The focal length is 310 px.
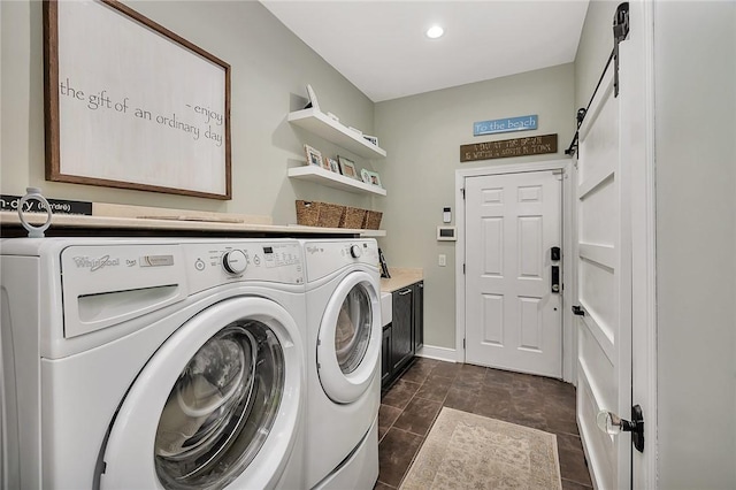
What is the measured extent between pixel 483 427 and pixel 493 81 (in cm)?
300

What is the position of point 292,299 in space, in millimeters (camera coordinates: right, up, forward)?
(-244, -177, 998)

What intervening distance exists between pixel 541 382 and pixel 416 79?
306 centimetres

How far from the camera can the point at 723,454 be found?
422 mm

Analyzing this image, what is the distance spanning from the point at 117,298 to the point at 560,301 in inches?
123

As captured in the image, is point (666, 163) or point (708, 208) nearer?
point (708, 208)

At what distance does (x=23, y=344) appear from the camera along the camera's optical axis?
528mm

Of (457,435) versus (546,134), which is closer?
(457,435)

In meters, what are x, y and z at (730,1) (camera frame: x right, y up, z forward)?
(0.49, 0.33, 0.41)

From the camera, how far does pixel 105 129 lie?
1.28 meters

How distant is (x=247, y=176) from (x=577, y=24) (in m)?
2.60

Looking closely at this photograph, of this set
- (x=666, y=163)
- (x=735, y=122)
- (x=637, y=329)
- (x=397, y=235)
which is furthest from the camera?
(x=397, y=235)

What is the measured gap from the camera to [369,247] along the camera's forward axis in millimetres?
1529

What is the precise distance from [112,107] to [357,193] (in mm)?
2231

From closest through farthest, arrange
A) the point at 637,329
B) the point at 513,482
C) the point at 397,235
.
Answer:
1. the point at 637,329
2. the point at 513,482
3. the point at 397,235

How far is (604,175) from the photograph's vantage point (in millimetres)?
1289

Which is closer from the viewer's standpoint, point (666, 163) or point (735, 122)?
point (735, 122)

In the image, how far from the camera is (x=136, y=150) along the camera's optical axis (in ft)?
4.52

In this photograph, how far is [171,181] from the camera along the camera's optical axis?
1.53 metres

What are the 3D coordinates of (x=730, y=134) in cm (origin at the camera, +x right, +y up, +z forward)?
(49, 15, 41)

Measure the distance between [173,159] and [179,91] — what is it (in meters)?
0.35

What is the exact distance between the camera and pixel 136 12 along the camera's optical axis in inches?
53.9

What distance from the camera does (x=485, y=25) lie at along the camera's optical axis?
7.42 ft
